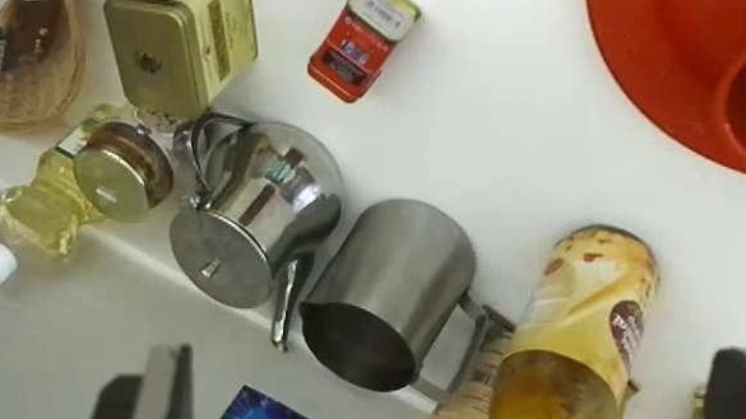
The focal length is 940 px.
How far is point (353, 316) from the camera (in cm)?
70.8
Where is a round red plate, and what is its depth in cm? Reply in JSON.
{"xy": [642, 61], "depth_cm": 58.2}
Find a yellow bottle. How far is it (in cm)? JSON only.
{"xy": [555, 395], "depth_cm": 59.4}
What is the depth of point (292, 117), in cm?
76.8
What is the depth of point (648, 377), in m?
0.76
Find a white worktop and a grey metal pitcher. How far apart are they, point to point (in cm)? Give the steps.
White worktop: at (503, 113), depth ≈ 66.6 cm
Grey metal pitcher: at (399, 265), depth ≈ 70.2 cm
Gap across the image ≈ 12.8 cm
Depth gap = 70.2 − 66.6 = 3.6 cm
Distance = √(gap across the image² + depth gap²) = √(12.8² + 3.6²) = 13.3 cm
